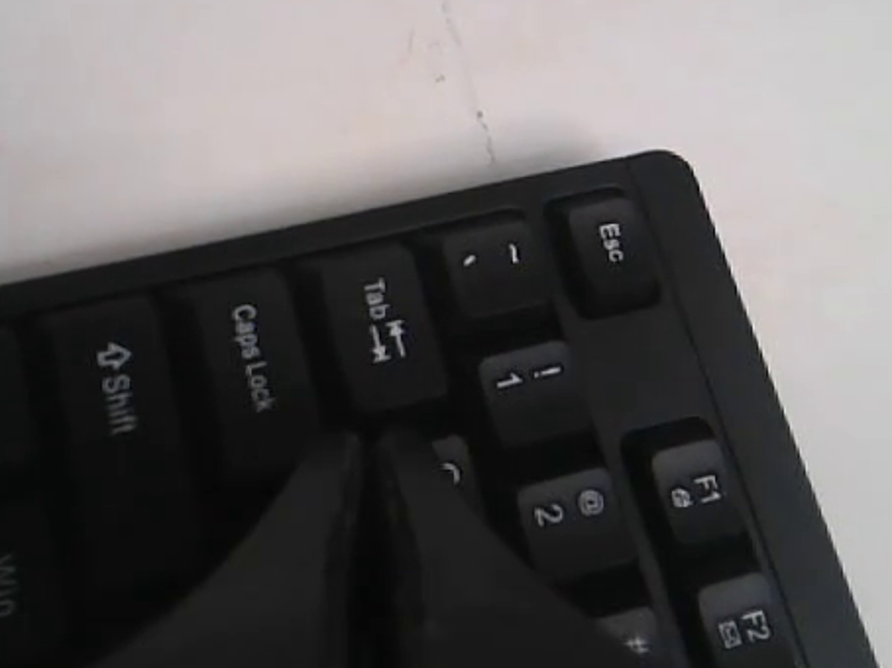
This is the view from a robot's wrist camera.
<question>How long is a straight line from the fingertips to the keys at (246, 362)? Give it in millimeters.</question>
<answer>It measures 31 mm.</answer>
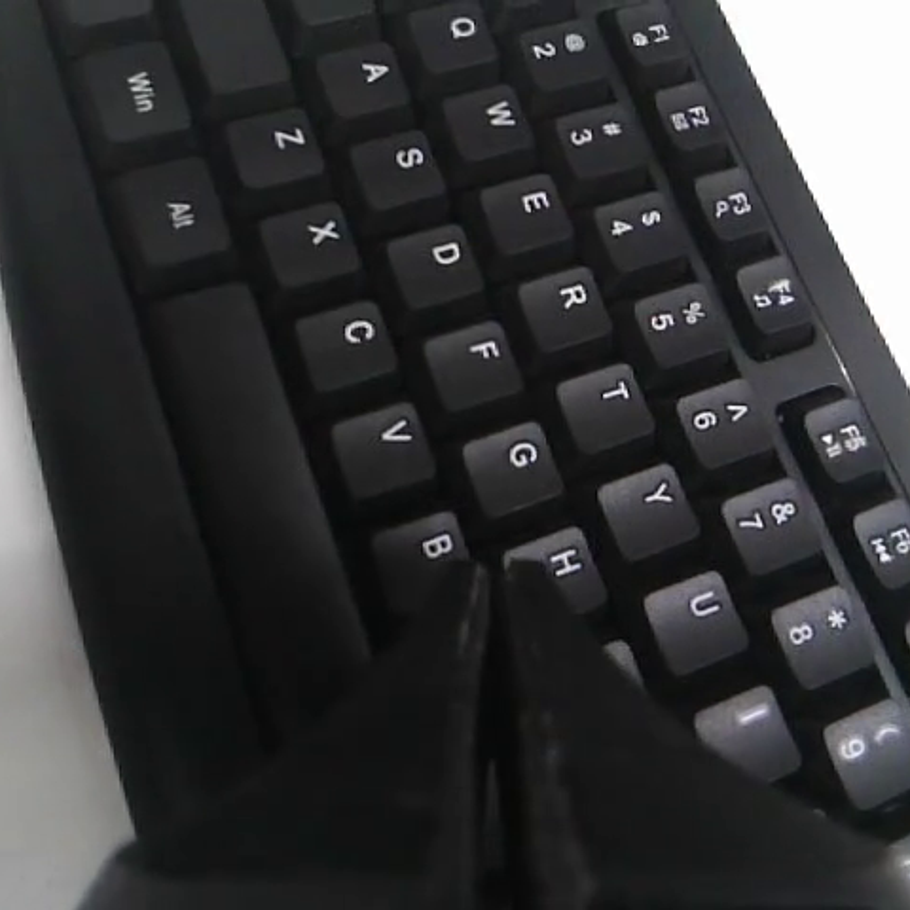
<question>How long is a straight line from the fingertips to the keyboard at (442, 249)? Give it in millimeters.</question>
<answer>It measures 74 mm.</answer>
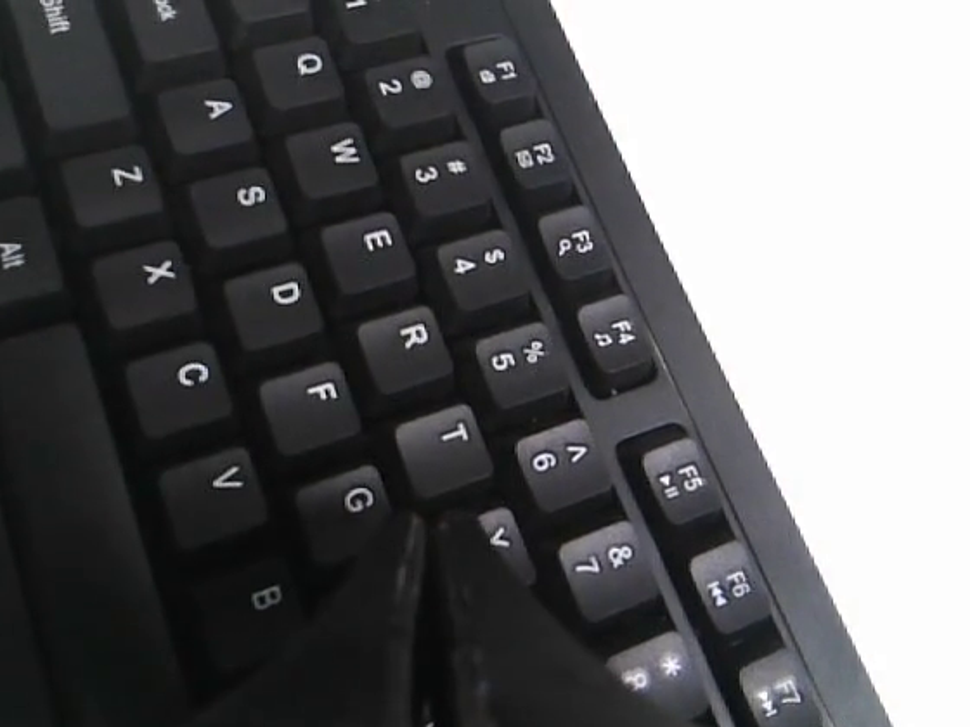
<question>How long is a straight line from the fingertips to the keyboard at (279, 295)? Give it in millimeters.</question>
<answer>It measures 59 mm.</answer>
